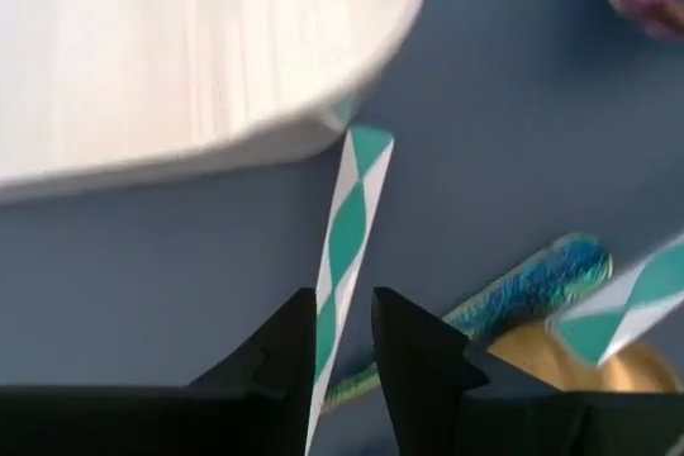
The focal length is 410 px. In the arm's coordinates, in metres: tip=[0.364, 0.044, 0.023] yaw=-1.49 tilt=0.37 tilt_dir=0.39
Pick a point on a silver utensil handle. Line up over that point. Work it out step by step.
Silver utensil handle: pixel (341, 253)
Going straight down, the gripper lands at: (343, 293)
Error right in the picture ≈ -0.001 m
Error up in the picture ≈ 0.012 m
Picture right, in the arm's axes = (cos(yaw), sin(yaw)) = (cos(-1.49), sin(-1.49)) = (0.081, -0.997)
Picture up, in the arm's axes = (-sin(yaw), cos(yaw)) = (0.997, 0.081)
Move = error right · picture right + error up · picture up = -0.001 · (0.081, -0.997) + 0.012 · (0.997, 0.081) = (0.012, 0.002) m
Goal = tip + move = (0.364, 0.044) + (0.012, 0.002) = (0.376, 0.046) m
Distance to move = √(0.012² + 0.002²) = 0.012 m
Lined up before the move (within 0.02 m)? 0.012 < 0.02, so yes
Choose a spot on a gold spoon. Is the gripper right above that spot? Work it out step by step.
Gold spoon: pixel (637, 371)
Going straight down, the gripper lands at: (343, 293)
Error right in the picture ≈ 0.076 m
Error up in the picture ≈ -0.017 m
Picture right, in the arm's axes = (cos(yaw), sin(yaw)) = (cos(-1.49), sin(-1.49)) = (0.081, -0.997)
Picture up, in the arm's axes = (-sin(yaw), cos(yaw)) = (0.997, 0.081)
Move = error right · picture right + error up · picture up = 0.076 · (0.081, -0.997) + (-0.017) · (0.997, 0.081) = (-0.011, -0.077) m
Goal = tip + move = (0.364, 0.044) + (-0.011, -0.077) = (0.353, -0.033) m
Distance to move = √((-0.011)² + (-0.077)²) = 0.078 m
Lined up (within 0.02 m)? 0.078 ≥ 0.02, so no
